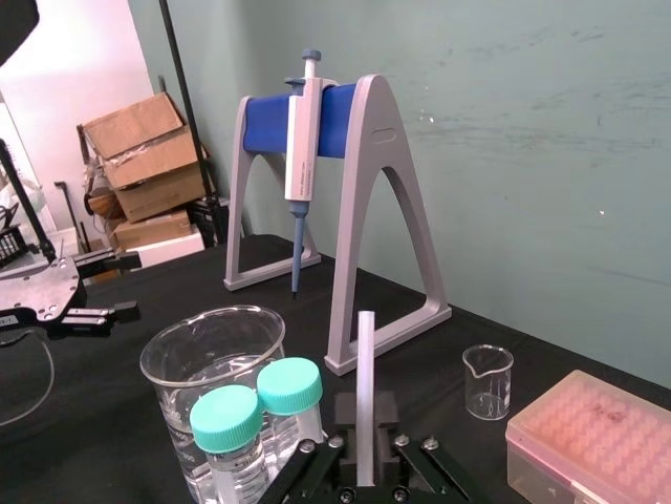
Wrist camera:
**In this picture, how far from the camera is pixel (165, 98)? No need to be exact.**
~1.72 m

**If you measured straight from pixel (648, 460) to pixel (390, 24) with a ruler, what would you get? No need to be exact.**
~0.81 m

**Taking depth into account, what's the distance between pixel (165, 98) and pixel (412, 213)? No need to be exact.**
~1.65 m

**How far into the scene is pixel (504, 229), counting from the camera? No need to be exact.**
~0.74 m

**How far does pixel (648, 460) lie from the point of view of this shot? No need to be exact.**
~0.23 m

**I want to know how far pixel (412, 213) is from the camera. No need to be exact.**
~0.43 m

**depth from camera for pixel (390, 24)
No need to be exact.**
~0.80 m

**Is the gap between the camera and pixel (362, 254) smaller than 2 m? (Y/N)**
Y

